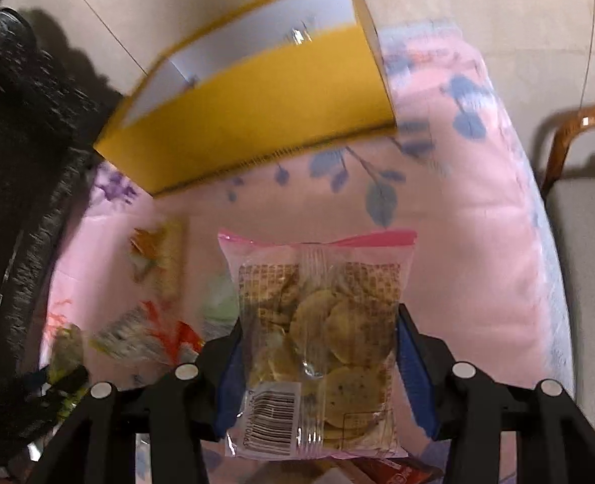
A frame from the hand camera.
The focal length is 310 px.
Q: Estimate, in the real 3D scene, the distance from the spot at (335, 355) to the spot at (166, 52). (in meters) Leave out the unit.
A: 0.518
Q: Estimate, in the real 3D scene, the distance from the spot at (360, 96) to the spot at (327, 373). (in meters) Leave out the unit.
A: 0.214
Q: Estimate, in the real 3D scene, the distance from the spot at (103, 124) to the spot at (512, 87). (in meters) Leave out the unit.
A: 0.763
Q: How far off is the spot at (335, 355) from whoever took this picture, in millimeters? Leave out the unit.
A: 103
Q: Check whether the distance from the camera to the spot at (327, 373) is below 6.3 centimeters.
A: No
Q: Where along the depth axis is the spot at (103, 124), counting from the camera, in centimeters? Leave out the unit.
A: 48.9
